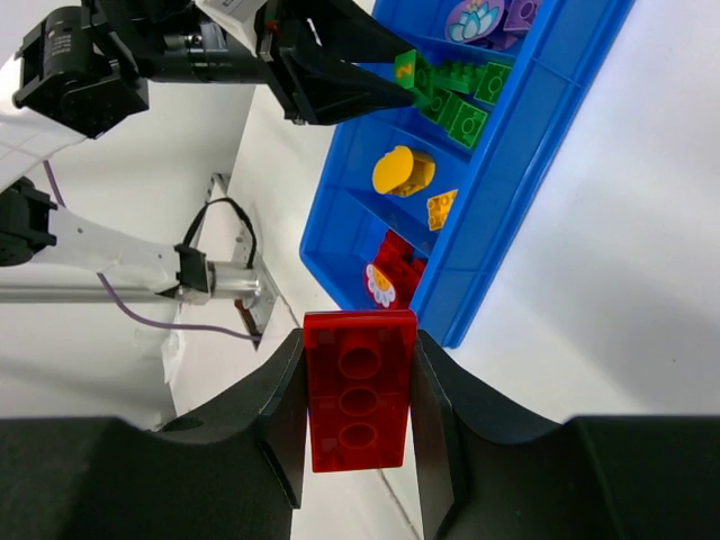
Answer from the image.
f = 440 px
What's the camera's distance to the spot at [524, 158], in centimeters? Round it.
about 34 cm
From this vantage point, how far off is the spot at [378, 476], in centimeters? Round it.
about 51 cm
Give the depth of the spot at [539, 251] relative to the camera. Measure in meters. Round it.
about 0.37 m
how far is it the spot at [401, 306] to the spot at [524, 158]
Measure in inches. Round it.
about 7 in
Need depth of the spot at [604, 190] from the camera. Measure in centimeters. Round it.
about 32 cm
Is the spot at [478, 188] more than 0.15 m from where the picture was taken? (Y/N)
Y
